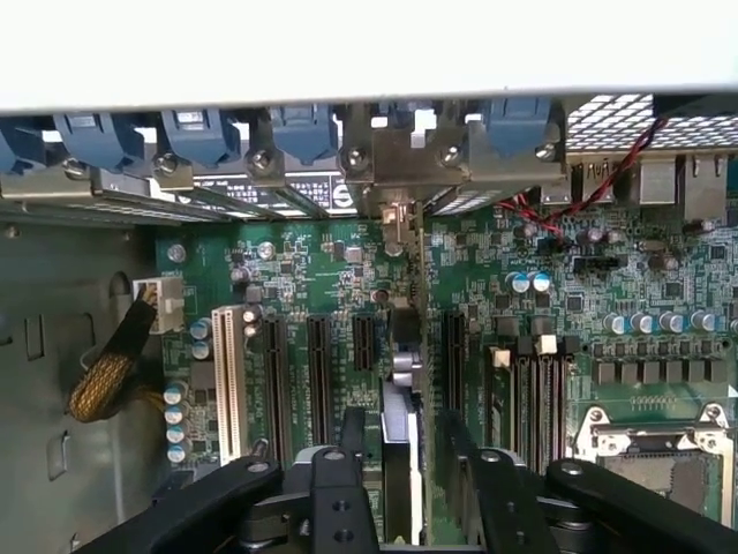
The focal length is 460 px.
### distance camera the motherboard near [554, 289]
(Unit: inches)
around 8.2 inches

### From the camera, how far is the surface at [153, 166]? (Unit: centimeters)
around 9.8 centimeters

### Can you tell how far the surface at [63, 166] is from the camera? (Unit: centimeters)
around 9.6 centimeters

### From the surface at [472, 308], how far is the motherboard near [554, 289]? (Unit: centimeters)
around 3.9 centimeters

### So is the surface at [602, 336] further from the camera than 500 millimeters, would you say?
no

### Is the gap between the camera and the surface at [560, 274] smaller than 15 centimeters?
no

